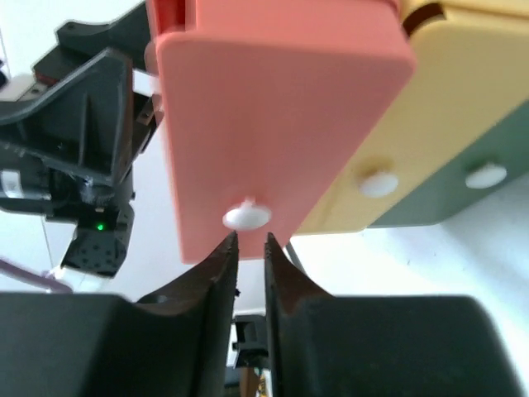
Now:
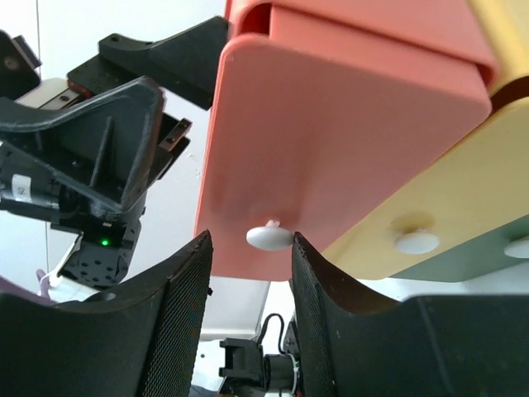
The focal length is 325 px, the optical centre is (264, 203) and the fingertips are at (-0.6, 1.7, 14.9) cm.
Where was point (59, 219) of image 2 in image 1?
[53, 209]
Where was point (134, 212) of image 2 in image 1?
[124, 191]
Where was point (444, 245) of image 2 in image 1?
[405, 184]
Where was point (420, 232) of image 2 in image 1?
[379, 175]
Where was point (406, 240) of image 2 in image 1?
[367, 184]
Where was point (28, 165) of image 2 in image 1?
[15, 160]
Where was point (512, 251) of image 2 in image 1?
[474, 182]
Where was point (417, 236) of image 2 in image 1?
[377, 178]
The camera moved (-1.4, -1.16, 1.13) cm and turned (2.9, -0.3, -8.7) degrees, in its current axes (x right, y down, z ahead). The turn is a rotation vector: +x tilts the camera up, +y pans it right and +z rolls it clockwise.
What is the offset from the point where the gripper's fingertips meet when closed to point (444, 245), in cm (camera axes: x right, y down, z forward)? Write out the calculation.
In image 1: (405, 184)
Lens distortion: small
With the camera's turn undone = (405, 184) rotated by (-2.9, 0.3, 8.7) degrees = (407, 222)
Shift in x = 407 - 444 = -37 px
Pixels from centre = 407 - 264 = 143 px
Depth = (focal length * move right - pixels from centre * move ahead) / shift = (325 * (-1.4) - 143 * 1.13) / (-37) = (-455 - 161.59) / (-37) = -616.59 / (-37) = 16.7 cm
Right of the camera = (x - centre x) * depth / focal length = (444 - 264) * 16.7 / 325 = 9.2 cm
Down from the camera = (y - centre y) * depth / focal length = (245 - 203) * 16.7 / 325 = 2.2 cm
From the fingertips = (right, down, depth) - fingertips = (9.2, 2.2, 16.7) - (-0.6, 1.7, 14.9) = (9.8, 0.5, 1.8) cm
Between the fingers? no
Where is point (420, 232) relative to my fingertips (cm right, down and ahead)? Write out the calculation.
In image 1: (379, 175)
Lens distortion: small
With the camera's turn undone = (379, 175) rotated by (-2.9, 0.3, 8.7) degrees = (382, 209)
Shift in x = 382 - 420 = -38 px
Pixels from centre = 382 - 264 = 118 px
Depth = (focal length * move right - pixels from centre * move ahead) / shift = (325 * (-1.4) - 118 * 1.13) / (-38) = (-455 - 133.34) / (-38) = -588.34 / (-38) = 15.5 cm
Right of the camera = (x - centre x) * depth / focal length = (420 - 264) * 15.5 / 325 = 7.4 cm
Down from the camera = (y - centre y) * depth / focal length = (232 - 203) * 15.5 / 325 = 1.4 cm
From the fingertips = (right, down, depth) - fingertips = (7.4, 1.4, 15.5) - (-0.6, 1.7, 14.9) = (8.0, -0.3, 0.6) cm
Between the fingers? no
